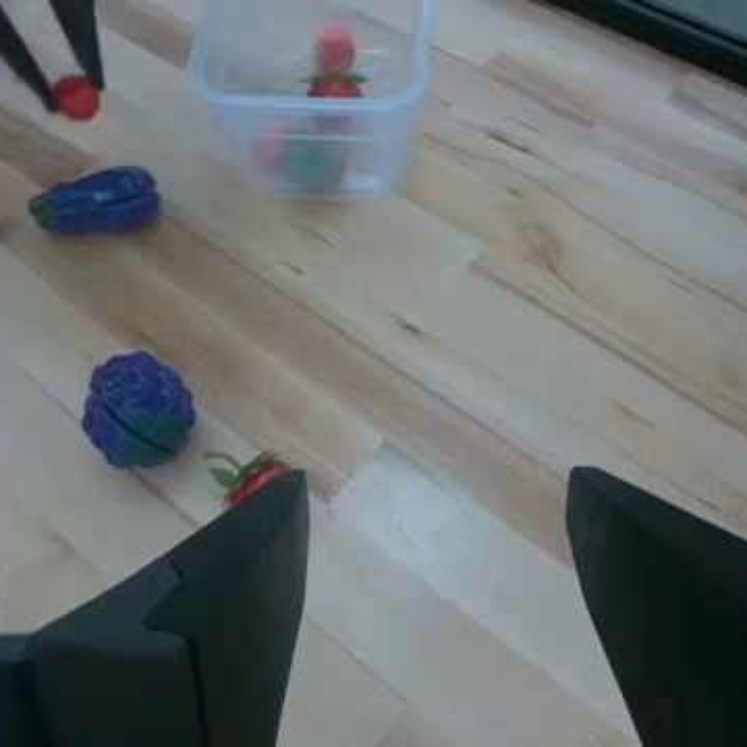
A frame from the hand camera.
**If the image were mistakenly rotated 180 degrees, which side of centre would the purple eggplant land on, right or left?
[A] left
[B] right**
B

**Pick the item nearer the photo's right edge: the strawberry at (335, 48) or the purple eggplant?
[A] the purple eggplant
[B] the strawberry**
B

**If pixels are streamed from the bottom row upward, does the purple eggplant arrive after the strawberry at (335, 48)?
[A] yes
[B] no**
B

